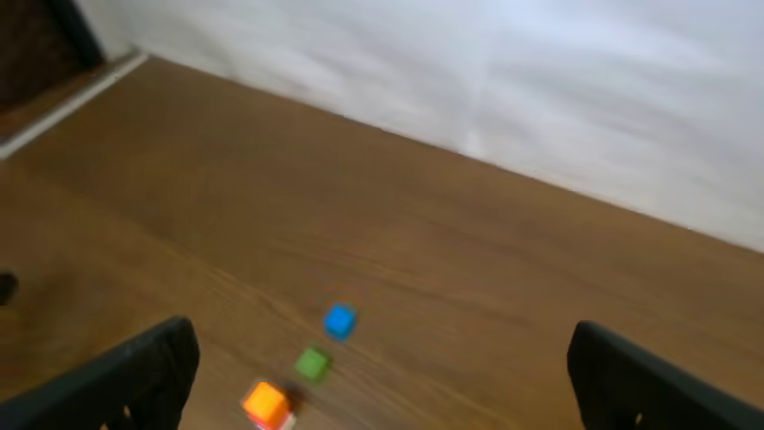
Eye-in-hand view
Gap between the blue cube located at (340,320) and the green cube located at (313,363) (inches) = 0.8 inches
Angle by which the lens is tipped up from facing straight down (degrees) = 40°
